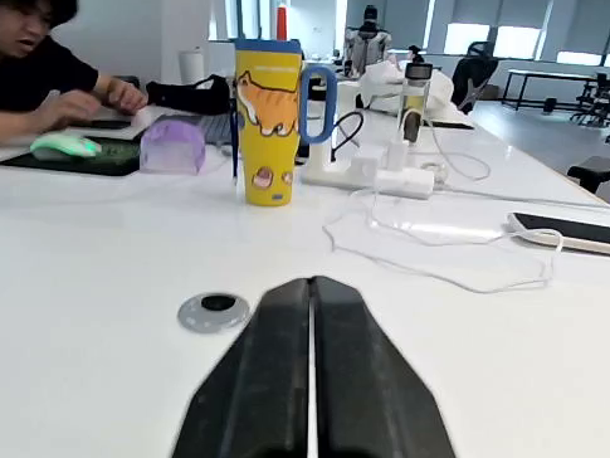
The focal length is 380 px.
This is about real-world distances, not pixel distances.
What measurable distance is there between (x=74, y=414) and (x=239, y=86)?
417 mm

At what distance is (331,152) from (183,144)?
25.7 cm

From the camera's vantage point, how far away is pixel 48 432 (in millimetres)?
209

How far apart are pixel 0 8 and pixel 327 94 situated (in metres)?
0.79

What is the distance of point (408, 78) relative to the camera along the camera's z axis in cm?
71.8

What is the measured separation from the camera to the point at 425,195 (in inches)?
26.11

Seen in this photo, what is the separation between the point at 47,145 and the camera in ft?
2.39

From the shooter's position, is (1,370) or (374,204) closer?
(1,370)

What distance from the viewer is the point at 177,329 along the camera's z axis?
0.31 meters

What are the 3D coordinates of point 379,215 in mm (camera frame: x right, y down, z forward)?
(113, -19, 590)

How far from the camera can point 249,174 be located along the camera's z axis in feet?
1.86

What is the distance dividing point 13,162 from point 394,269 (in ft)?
2.34

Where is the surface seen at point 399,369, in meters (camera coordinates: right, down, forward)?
(0.016, 0.024, 0.062)

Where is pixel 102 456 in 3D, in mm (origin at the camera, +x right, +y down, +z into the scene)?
(-114, 128, 200)

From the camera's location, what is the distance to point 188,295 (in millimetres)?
358

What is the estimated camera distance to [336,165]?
677 mm

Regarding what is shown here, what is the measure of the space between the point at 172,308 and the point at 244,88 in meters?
0.31

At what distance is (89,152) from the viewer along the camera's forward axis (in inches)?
28.79

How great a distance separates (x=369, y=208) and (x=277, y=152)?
0.18 m
